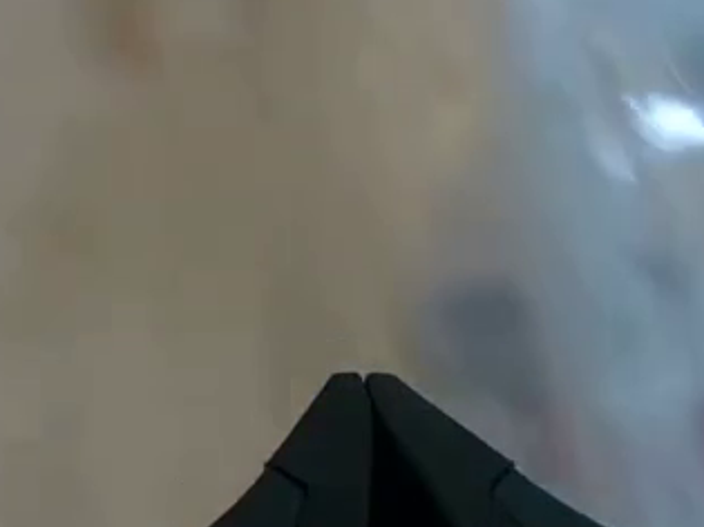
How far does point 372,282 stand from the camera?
1.087 ft

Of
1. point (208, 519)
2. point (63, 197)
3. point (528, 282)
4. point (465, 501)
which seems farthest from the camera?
point (528, 282)

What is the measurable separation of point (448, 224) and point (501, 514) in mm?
299

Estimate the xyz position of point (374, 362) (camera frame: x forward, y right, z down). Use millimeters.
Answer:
(313, 9, 43)

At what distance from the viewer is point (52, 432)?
26.1cm

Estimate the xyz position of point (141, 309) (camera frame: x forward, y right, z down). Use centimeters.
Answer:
(29.4, -8.7, 1.9)

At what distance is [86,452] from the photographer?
0.26 meters

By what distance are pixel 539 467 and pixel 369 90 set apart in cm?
20.6

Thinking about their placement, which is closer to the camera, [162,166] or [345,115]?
[162,166]

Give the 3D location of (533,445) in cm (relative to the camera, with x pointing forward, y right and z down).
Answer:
(31.6, 7.7, 7.8)

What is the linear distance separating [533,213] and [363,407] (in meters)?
0.30

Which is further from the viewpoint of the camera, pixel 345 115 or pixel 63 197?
pixel 345 115

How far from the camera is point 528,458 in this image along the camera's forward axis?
0.31 metres

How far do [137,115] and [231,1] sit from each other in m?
0.10

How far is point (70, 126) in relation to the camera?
1.069ft

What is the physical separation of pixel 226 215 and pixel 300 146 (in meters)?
0.06

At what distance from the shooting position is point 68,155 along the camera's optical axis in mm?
318

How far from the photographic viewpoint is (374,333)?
31.9 centimetres

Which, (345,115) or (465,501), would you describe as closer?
(465,501)

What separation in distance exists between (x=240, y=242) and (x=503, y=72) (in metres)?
0.20

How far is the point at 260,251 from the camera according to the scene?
12.70 inches

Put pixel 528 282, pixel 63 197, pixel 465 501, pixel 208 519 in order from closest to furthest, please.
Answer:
1. pixel 465 501
2. pixel 208 519
3. pixel 63 197
4. pixel 528 282

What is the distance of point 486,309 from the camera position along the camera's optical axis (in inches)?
13.48
